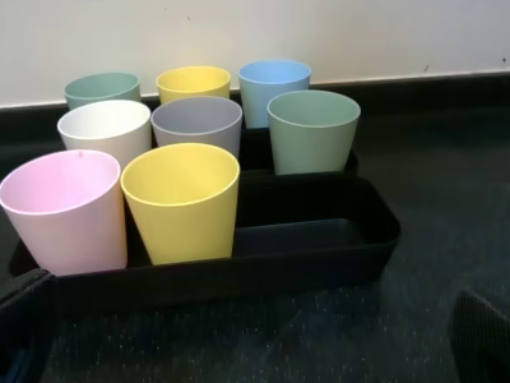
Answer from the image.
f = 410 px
ok so the yellow cup located at 181,178 and the black tray located at 316,222, which one is further away from the camera in this shot Answer: Farther: the black tray
Determine whether the yellow cup located at 181,178 is narrower than 8.8 centimeters. (Y/N) Answer: Y
Depth to the pink-tinted cup located at 59,194, please. Answer: 28.3 centimeters from the camera.
